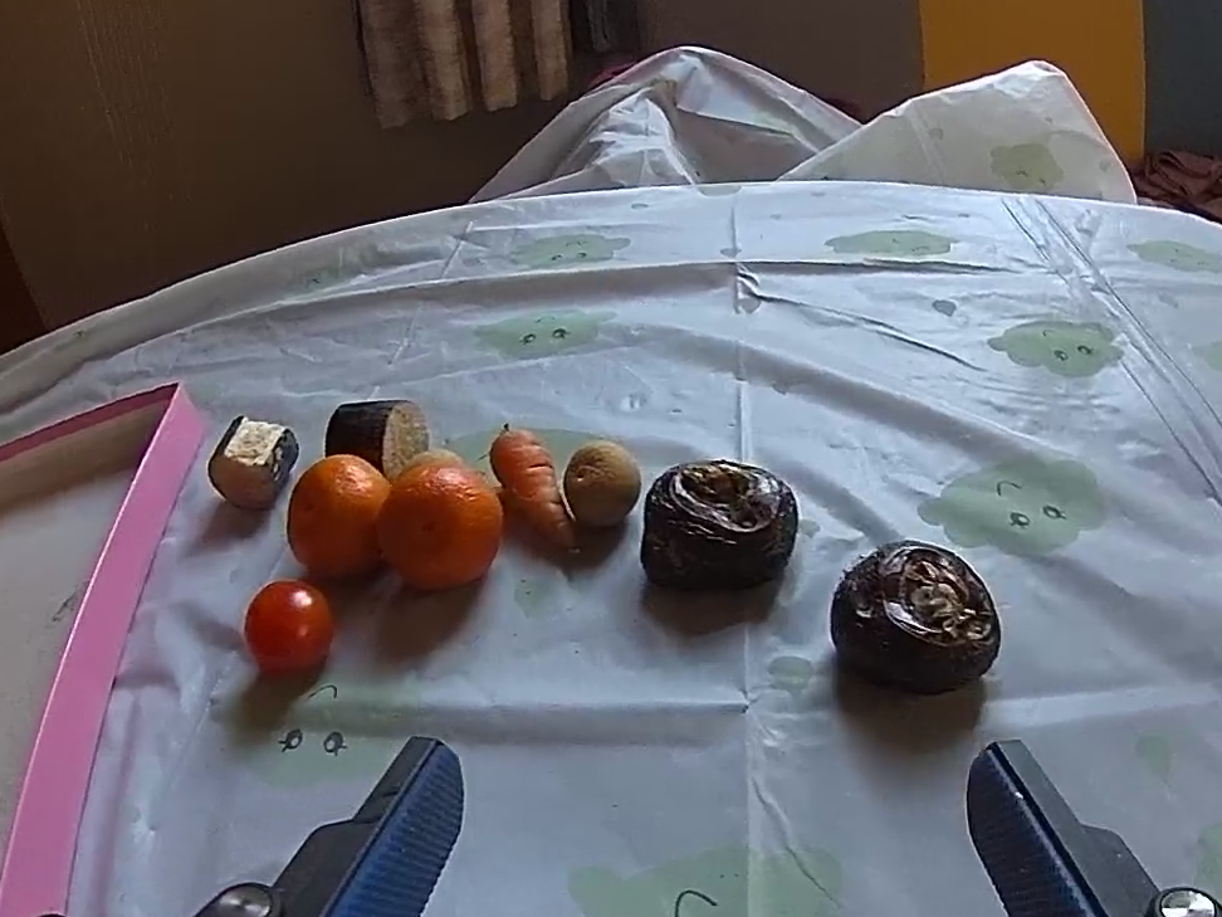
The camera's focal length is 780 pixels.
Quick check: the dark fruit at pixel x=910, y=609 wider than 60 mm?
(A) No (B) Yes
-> A
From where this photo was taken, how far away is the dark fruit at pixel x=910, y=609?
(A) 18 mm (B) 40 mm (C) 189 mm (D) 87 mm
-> C
